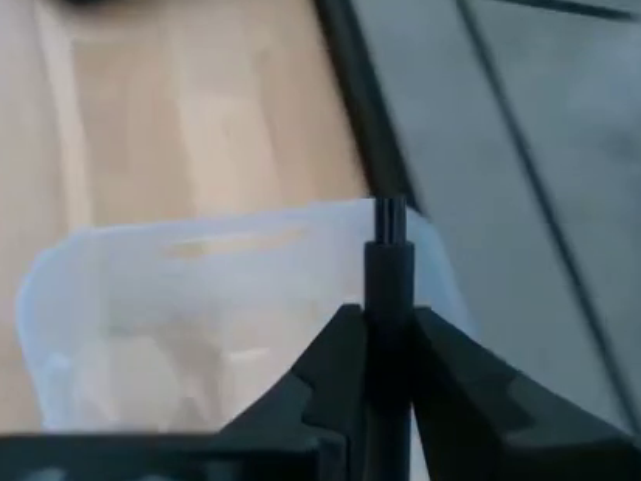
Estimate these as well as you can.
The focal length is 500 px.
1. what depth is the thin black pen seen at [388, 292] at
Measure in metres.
0.093
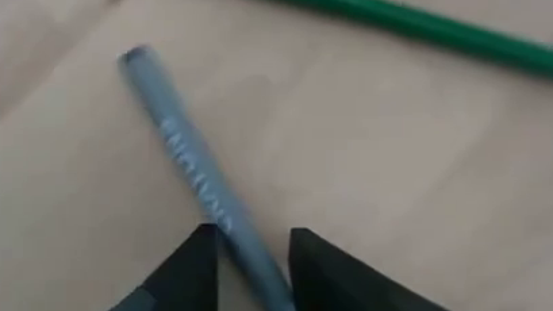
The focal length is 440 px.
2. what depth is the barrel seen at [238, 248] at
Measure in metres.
0.095
